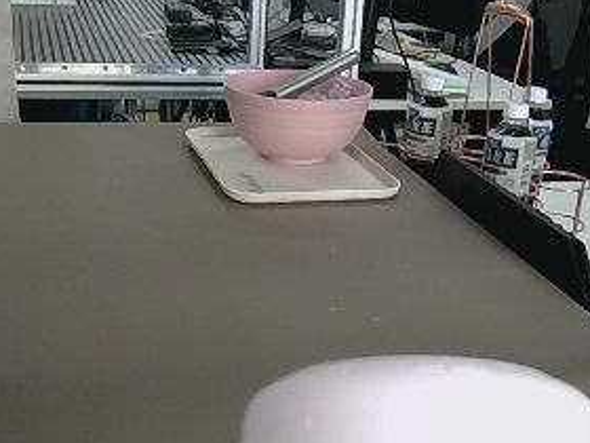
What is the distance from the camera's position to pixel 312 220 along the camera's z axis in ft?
3.549

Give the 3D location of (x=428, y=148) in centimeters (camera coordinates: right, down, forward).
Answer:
(18.0, -9.8, 130.7)

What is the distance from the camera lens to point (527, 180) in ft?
3.892

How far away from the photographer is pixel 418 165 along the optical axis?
132.1cm

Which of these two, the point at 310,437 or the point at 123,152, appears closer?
the point at 310,437

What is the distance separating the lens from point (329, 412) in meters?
0.147

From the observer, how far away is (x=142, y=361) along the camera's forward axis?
75.2 centimetres

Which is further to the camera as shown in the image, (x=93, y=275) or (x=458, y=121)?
(x=458, y=121)

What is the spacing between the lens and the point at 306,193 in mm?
1143

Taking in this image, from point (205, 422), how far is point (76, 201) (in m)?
0.487

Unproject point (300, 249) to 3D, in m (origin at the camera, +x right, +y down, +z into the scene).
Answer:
(0.006, 0.029, 0.995)

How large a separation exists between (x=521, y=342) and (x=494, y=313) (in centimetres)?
5.9

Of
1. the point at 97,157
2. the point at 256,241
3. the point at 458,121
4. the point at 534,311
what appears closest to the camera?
the point at 534,311

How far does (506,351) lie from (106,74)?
137.6 centimetres

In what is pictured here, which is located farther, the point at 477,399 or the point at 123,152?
the point at 123,152

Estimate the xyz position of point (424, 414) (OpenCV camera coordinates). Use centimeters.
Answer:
(1.9, 2.8, 14.2)

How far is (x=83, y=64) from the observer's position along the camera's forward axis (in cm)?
200.1

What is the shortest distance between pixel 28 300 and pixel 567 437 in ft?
2.465

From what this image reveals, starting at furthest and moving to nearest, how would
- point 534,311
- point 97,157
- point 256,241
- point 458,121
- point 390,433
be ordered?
1. point 458,121
2. point 97,157
3. point 256,241
4. point 534,311
5. point 390,433

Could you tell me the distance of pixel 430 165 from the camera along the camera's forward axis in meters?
1.301

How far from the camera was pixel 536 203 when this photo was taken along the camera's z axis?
48.48 inches

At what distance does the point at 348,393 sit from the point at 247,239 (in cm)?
86.7

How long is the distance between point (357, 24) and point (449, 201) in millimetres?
406
